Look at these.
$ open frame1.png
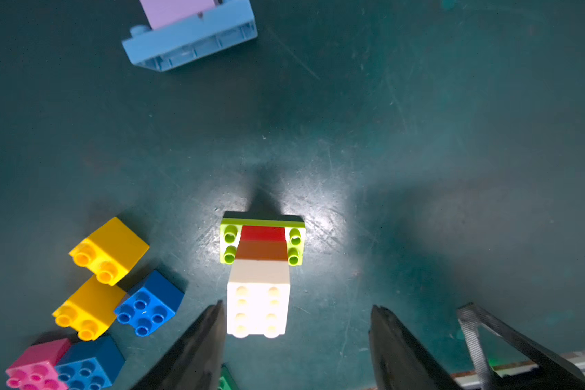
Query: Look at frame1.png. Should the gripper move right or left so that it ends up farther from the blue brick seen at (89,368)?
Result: Right
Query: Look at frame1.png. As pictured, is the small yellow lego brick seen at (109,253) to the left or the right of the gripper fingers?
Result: Left
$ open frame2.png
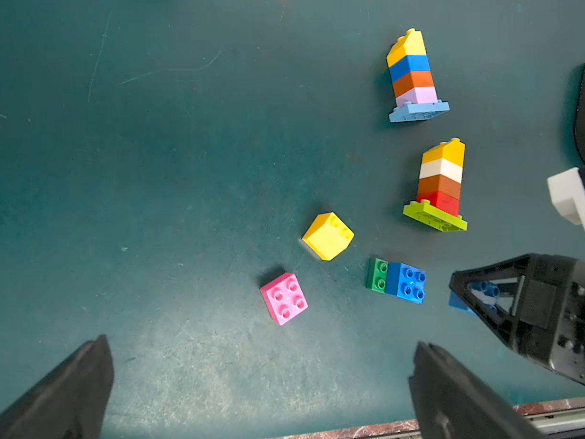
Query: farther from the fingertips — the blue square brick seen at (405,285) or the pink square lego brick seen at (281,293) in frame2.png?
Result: The blue square brick
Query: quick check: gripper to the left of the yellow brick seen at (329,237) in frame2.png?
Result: Yes
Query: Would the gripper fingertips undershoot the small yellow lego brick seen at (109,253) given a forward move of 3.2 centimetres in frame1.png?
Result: Yes
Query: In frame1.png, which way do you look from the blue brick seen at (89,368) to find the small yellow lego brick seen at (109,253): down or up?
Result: Up
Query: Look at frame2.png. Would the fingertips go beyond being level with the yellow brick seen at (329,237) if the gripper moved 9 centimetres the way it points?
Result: No
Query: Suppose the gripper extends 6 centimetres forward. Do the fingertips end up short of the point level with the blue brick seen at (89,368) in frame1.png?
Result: No
